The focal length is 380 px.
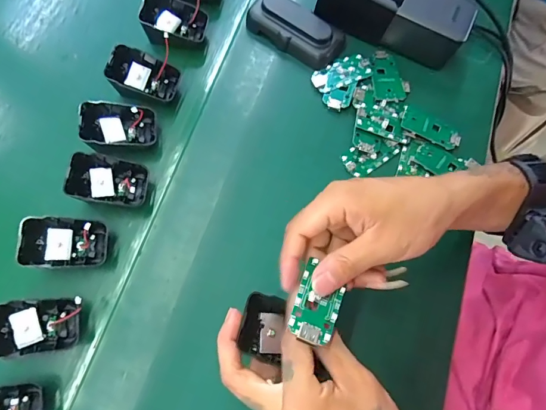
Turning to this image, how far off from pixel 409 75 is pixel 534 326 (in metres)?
0.28

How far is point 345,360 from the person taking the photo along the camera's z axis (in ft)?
0.85

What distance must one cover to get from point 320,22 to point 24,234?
349mm

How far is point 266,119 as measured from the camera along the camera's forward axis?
398 mm

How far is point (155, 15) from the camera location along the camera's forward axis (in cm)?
40.0

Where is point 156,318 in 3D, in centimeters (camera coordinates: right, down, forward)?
(-10.2, 9.9, 32.7)

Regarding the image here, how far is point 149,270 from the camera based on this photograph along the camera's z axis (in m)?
0.34

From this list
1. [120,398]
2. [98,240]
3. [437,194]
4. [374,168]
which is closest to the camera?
[437,194]

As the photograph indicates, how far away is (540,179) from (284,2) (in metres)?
0.30

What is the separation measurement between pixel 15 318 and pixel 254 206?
22.7 cm

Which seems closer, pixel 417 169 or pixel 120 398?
pixel 120 398

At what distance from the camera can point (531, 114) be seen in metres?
0.74

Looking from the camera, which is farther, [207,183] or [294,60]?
[294,60]

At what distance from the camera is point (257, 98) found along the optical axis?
40.2cm

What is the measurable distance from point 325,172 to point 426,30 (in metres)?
0.18

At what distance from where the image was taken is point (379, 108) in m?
0.40

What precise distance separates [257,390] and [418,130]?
29.6 centimetres

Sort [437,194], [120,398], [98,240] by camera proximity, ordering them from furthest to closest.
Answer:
[98,240], [120,398], [437,194]

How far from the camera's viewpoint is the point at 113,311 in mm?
329

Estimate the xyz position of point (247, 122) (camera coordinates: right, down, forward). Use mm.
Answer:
(-27, -85, 393)

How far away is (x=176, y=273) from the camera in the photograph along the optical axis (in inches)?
13.43

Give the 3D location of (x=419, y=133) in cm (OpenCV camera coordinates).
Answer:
(15.1, -7.3, 39.8)

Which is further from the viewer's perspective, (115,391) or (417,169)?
(417,169)
